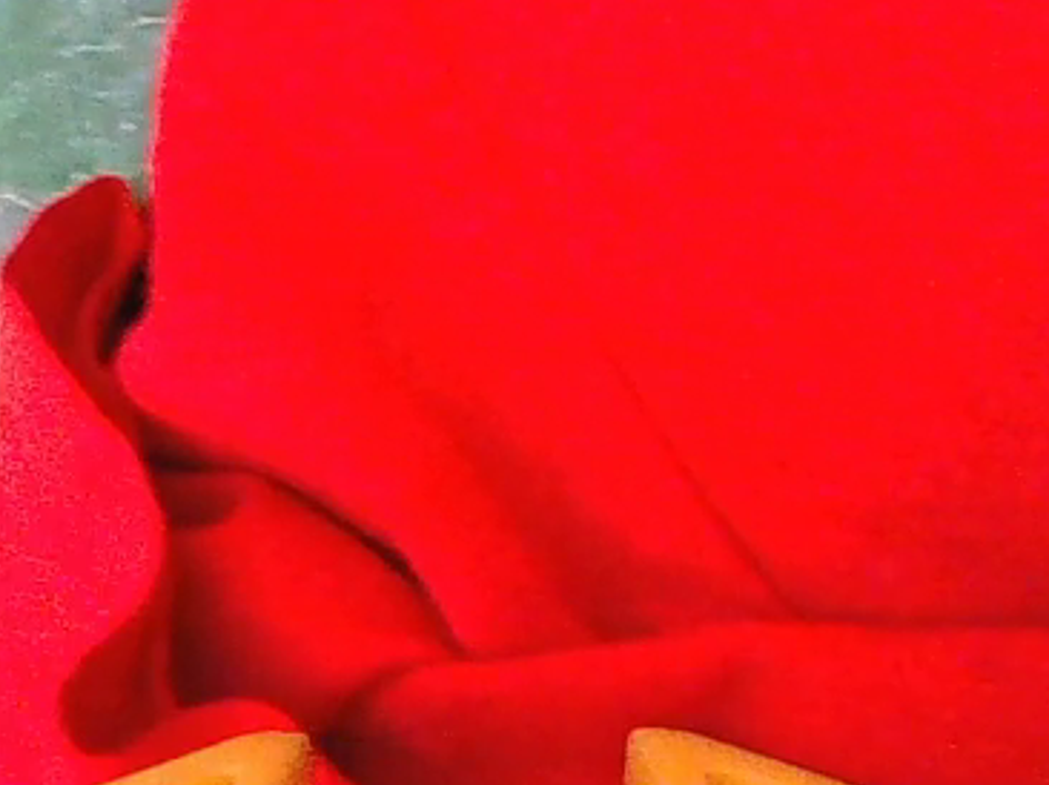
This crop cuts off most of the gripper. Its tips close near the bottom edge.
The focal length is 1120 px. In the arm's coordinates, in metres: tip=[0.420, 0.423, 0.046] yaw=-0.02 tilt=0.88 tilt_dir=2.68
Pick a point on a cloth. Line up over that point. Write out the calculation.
Cloth: at (755, 239)
Where the gripper would land: (496, 769)
Gap right in the picture ≈ 0.016 m
Gap up in the picture ≈ 0.045 m
Picture right, in the arm's axes = (cos(yaw), sin(yaw)) = (cos(-0.02), sin(-0.02)) = (1.000, -0.020)
Picture up, in the arm's axes = (-sin(yaw), cos(yaw)) = (0.020, 1.000)
Move = gap right × picture right + gap up × picture up = 0.016 × (1.000, -0.020) + 0.045 × (0.020, 1.000) = (0.017, 0.045) m
Goal = tip + move = (0.420, 0.423) + (0.017, 0.045) = (0.437, 0.468) m
Distance to move = √(0.017² + 0.045²) = 0.048 m
Already lined up (within 0.02 m)? 0.048 ≥ 0.02, so no
